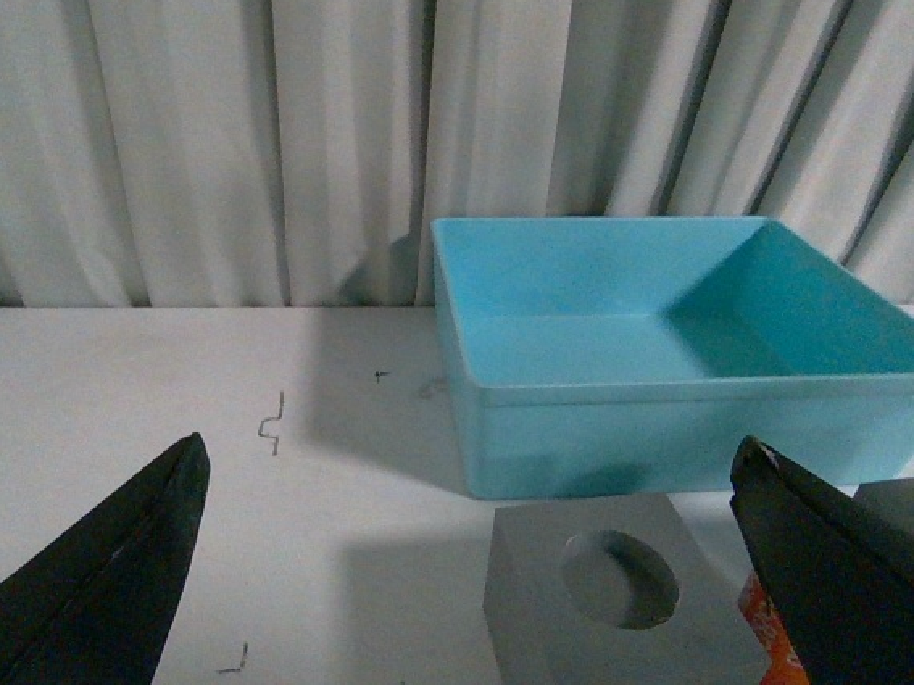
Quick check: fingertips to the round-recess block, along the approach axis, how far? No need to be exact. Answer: Around 10 cm.
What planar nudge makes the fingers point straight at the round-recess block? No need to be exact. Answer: 9 cm to the right; 19 cm down.
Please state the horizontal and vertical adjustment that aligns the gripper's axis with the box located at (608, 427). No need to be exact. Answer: 12 cm to the right; 19 cm down.
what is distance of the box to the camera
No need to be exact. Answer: Around 39 cm.
